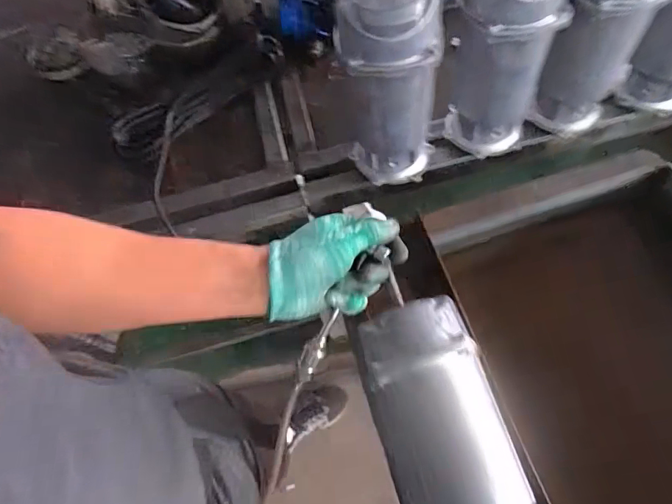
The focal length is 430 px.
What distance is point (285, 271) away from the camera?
371 mm

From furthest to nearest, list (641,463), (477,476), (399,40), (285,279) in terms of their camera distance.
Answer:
(641,463), (399,40), (477,476), (285,279)

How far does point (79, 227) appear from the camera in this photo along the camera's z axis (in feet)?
1.259

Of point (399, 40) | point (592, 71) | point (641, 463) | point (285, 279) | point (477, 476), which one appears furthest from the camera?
point (641, 463)

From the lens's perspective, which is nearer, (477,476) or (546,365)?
(477,476)

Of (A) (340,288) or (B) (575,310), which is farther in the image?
(B) (575,310)

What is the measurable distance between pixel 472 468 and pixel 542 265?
0.444m

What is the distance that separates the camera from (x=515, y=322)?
78.3cm

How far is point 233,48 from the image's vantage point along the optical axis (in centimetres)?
85.0

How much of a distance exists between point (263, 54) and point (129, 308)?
25.01 inches

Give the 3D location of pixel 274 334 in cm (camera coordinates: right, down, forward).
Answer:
(-17.9, 24.4, 130.1)

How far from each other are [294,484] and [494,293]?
33.38 inches

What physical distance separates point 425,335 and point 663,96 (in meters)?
0.621

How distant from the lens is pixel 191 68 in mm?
897

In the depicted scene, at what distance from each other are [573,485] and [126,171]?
3.128 feet

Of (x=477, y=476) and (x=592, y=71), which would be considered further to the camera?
(x=592, y=71)

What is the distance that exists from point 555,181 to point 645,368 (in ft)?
1.187

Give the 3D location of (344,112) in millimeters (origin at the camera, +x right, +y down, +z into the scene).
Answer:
(20, -272, 831)

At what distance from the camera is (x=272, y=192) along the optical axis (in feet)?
2.436

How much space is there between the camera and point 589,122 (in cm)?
69.9

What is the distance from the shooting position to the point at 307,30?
88.2cm

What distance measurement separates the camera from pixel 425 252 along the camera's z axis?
663 millimetres

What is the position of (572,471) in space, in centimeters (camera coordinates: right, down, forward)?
(41.3, 38.2, 72.1)
